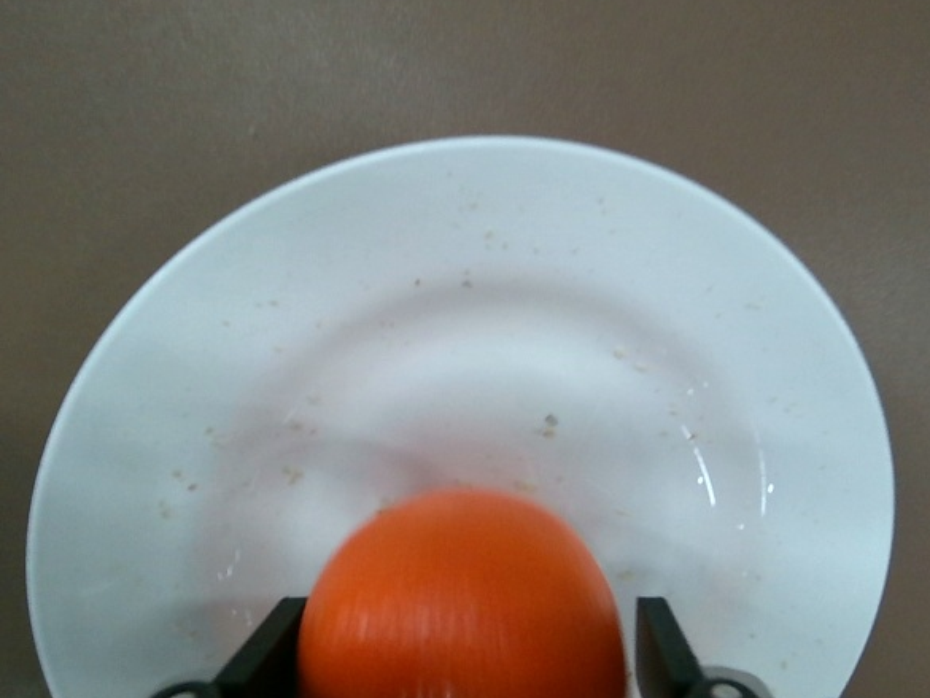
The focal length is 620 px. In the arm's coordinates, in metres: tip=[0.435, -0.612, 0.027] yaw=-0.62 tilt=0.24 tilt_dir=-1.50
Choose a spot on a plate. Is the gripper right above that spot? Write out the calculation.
Plate: at (552, 321)
Spot straight below the gripper: (465, 553)
Error right in the picture ≈ 0.025 m
Error up in the picture ≈ 0.075 m
Picture right, in the arm's axes = (cos(yaw), sin(yaw)) = (cos(-0.62), sin(-0.62)) = (0.814, -0.581)
Picture up, in the arm's axes = (-sin(yaw), cos(yaw)) = (0.581, 0.814)
Move = error right × picture right + error up × picture up = 0.025 × (0.814, -0.581) + 0.075 × (0.581, 0.814) = (0.064, 0.047) m
Goal = tip + move = (0.435, -0.612) + (0.064, 0.047) = (0.499, -0.565) m
Length of the move = √(0.064² + 0.047²) = 0.079 m
Lined up (within 0.02 m)? 0.079 ≥ 0.02, so no
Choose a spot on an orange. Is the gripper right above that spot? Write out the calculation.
Orange: at (461, 635)
Spot straight below the gripper: (465, 553)
Error right in the picture ≈ -0.006 m
Error up in the picture ≈ 0.026 m, after correcting for the viewing angle (in raw pixels, the point is below the landing spot)
Picture right, in the arm's axes = (cos(yaw), sin(yaw)) = (cos(-0.62), sin(-0.62)) = (0.814, -0.581)
Picture up, in the arm's axes = (-sin(yaw), cos(yaw)) = (0.581, 0.814)
Move = error right × picture right + error up × picture up = -0.006 × (0.814, -0.581) + 0.026 × (0.581, 0.814) = (0.010, 0.025) m
Goal = tip + move = (0.435, -0.612) + (0.010, 0.025) = (0.445, -0.587) m
Length of the move = √(0.010² + 0.025²) = 0.027 m
Lined up (within 0.02 m)? 0.027 ≥ 0.02, so no
